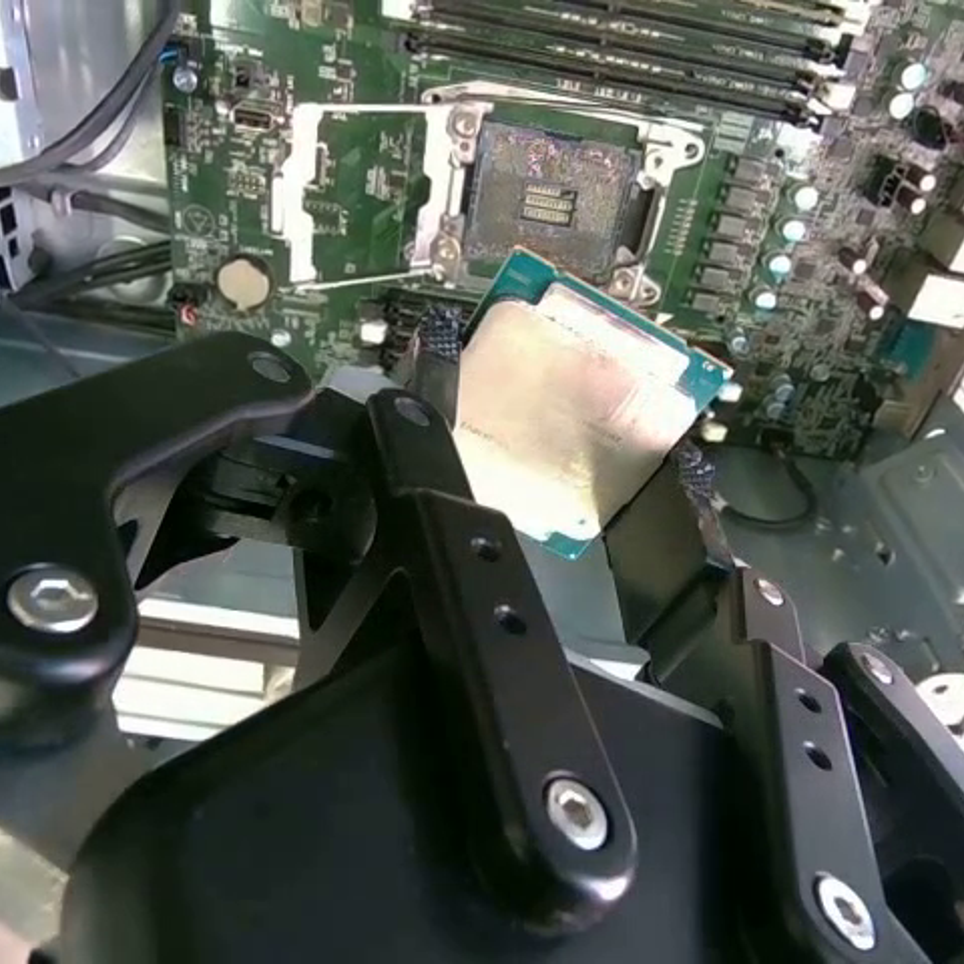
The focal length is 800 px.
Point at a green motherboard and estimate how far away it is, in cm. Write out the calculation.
Pixel: (687, 151)
Edge pixels: (175, 228), (924, 228)
Size in pixels = 924 - 175 = 749 px
True size ~ 28.7 cm
Depth = focal length * true size / size in pixels = 800 * 28.7 / 749 = 30.7 cm
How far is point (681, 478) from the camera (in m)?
0.141
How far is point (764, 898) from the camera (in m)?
0.067
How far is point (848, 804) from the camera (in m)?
0.078
